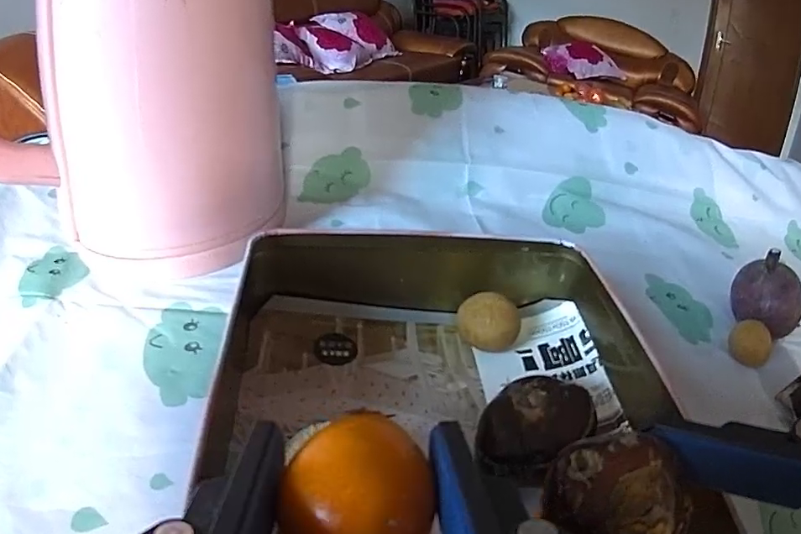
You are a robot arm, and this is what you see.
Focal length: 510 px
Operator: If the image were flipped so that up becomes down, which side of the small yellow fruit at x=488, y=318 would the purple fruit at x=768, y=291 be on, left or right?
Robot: right
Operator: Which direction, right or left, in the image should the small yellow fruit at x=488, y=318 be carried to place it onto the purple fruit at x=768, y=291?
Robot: right
